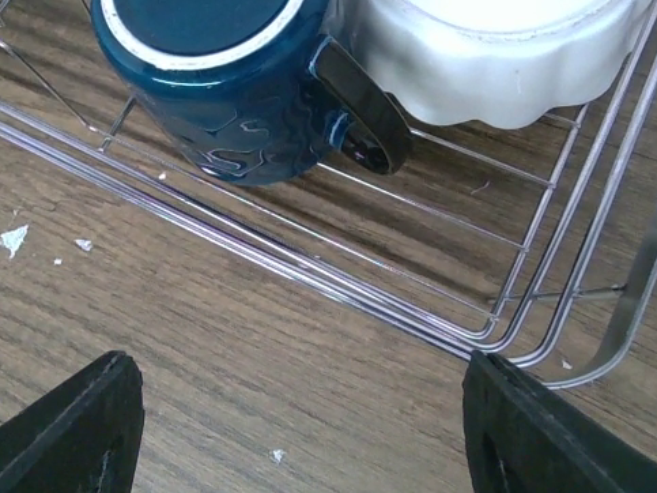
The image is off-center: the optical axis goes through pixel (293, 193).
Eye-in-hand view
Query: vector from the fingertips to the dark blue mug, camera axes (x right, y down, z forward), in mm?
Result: (-25, -90, 71)
